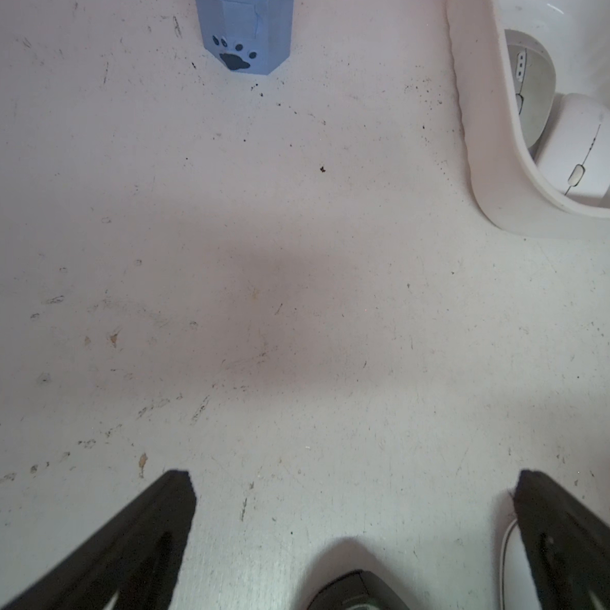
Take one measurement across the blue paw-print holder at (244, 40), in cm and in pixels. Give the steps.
True size ≈ 5.7 cm
Edge pixels: (201, 34), (291, 34)
Size in pixels = 291 − 201 = 90 px
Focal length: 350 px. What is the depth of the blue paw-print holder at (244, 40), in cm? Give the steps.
Distance from the camera = focal length × true size / size in pixels = 350 × 5.7 / 90 = 22.2 cm
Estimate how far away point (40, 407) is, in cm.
17.3
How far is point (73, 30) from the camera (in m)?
0.22
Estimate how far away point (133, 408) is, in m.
0.18
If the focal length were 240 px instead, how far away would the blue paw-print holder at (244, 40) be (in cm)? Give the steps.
Distance from the camera = focal length × true size / size in pixels = 240 × 5.7 / 90 = 15.2 cm
